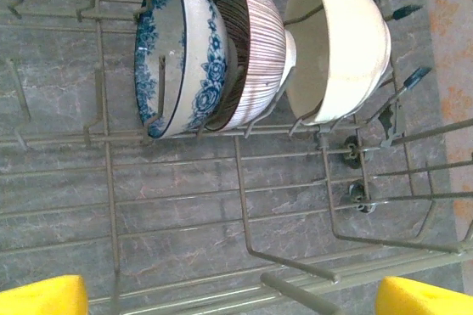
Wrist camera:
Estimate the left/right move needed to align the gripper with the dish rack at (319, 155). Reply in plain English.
9.5 cm to the right, approximately.
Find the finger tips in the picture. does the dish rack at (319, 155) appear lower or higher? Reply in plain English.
The dish rack at (319, 155) is higher in the picture.
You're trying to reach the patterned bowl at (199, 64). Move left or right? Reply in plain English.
From what I can see, left.
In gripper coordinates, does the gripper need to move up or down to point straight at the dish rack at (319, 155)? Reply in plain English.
In the gripper's frame, pointing straight at the dish rack at (319, 155) requires the gripper to move down.
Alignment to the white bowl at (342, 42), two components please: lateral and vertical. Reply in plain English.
7.4 cm to the right and 5.1 cm up, then it's aligned.
